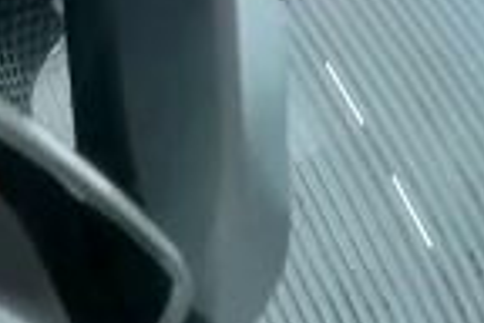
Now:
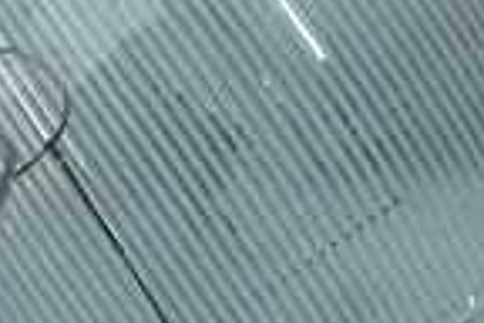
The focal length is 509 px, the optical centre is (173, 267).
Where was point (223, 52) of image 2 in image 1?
[379, 192]
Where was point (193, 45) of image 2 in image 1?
[349, 181]
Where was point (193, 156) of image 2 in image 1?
[334, 294]
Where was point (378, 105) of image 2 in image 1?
out of view
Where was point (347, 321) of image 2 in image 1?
out of view
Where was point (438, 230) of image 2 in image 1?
out of view
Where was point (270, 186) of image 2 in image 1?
out of view
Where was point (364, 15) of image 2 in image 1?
out of view
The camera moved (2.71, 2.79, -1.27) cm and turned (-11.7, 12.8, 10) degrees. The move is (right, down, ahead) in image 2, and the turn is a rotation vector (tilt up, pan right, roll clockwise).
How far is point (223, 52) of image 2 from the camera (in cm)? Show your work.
Match in image 1: (379, 192)
Lens distortion: too large to triangulate
Depth by eye ≈ 67.8 cm
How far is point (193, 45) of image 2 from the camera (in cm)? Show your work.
Match in image 1: (349, 181)
Lens distortion: too large to triangulate
Depth by eye ≈ 68.0 cm
